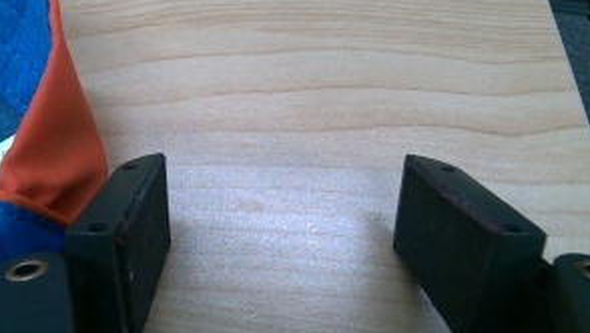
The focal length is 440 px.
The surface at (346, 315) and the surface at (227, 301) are 2.7 cm apart.
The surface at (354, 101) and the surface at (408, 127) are 1.7 cm apart.
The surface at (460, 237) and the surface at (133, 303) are 5.4 cm apart.
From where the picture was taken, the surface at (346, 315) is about 10.1 cm away.
